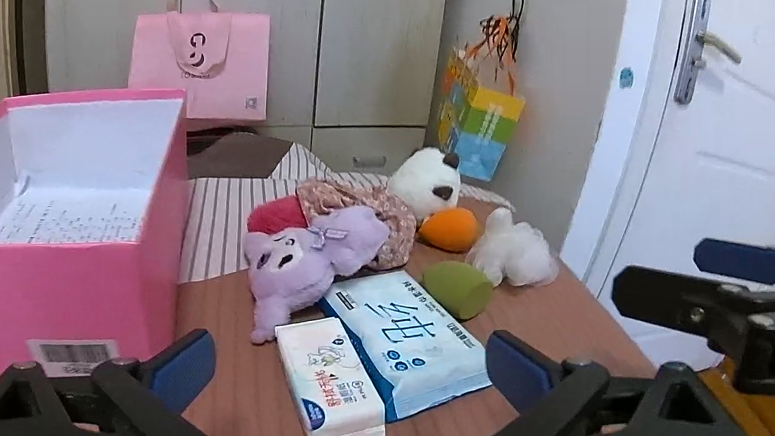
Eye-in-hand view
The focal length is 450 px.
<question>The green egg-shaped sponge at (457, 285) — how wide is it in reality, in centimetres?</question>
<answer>5.0</answer>
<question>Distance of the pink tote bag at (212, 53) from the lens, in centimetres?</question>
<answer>92.2</answer>
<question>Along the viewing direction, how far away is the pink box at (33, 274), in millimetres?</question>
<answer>160</answer>
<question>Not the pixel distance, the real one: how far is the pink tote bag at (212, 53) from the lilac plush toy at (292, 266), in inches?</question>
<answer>31.3</answer>
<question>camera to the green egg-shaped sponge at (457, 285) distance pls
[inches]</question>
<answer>12.5</answer>
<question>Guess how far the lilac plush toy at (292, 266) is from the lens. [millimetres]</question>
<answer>298</answer>
